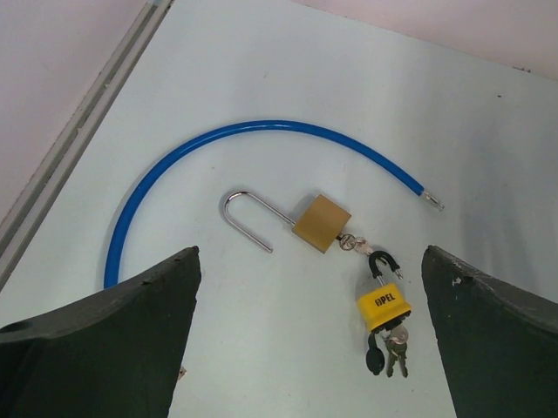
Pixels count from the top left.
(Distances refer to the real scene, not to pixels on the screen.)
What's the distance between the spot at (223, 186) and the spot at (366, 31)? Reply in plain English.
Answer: They're about 36 cm apart.
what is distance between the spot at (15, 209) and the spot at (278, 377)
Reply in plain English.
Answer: 35 cm
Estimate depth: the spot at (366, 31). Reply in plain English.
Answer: Approximately 59 cm.
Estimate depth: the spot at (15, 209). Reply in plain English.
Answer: 45 cm, roughly.
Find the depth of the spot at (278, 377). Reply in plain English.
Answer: The camera is 36 cm from the spot at (278, 377).
